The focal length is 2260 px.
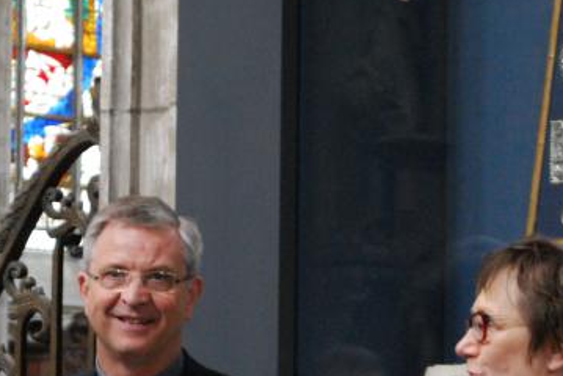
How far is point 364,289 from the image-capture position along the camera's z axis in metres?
4.88

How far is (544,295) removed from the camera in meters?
2.98

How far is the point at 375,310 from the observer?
16.0 ft

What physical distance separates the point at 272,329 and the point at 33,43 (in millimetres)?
11784

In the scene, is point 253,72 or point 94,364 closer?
point 94,364

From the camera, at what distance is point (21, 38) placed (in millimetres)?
16124

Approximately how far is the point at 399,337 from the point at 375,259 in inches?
7.0

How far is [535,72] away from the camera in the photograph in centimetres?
487

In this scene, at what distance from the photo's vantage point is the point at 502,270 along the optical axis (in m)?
3.04

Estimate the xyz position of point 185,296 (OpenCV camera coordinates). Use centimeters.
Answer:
(-16, 18, 381)

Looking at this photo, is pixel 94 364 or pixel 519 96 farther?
pixel 519 96

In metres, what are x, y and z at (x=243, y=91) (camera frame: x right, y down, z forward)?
(-0.08, -0.20, 4.81)

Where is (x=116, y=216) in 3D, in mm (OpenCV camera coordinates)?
(-277, 49, 3806)

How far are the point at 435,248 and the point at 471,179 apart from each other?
6.7 inches

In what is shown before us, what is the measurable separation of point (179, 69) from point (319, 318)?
0.63 meters

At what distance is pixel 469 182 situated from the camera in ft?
16.3

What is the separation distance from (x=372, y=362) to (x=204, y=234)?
0.46m

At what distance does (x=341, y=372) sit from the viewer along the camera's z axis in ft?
15.8

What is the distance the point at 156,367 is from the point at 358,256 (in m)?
1.15

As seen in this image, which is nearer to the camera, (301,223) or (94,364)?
(94,364)

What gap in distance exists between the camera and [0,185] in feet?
49.5
